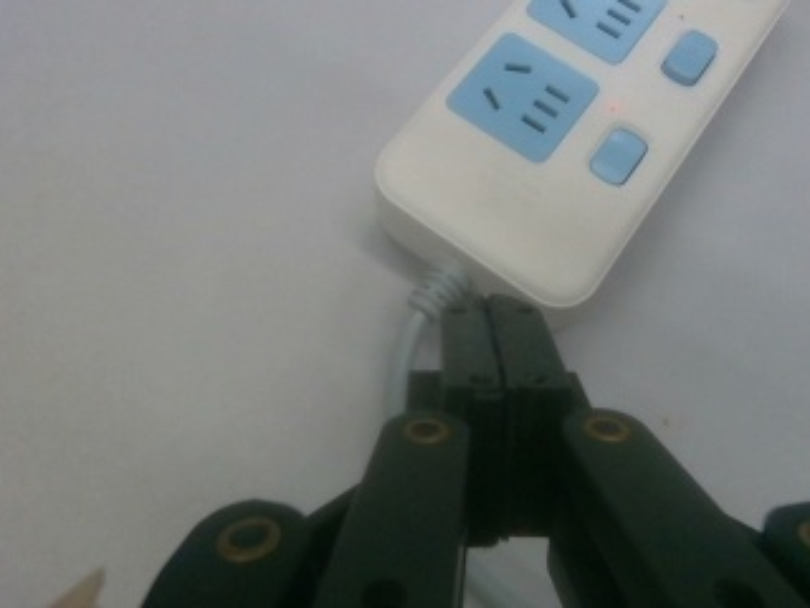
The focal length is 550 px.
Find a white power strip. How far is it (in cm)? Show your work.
Location: (530, 163)
Edges: (479, 45), (670, 174)
Apparent size = sqrt((670 - 479)^2 + (174 - 45)^2) = 230 px
Real size ≈ 6.8 cm
Distance = focal length * real size / apparent size = 550 * 6.8 / 230 = 16.3 cm
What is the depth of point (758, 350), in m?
0.169
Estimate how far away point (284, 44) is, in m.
0.196
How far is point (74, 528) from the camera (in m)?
0.149
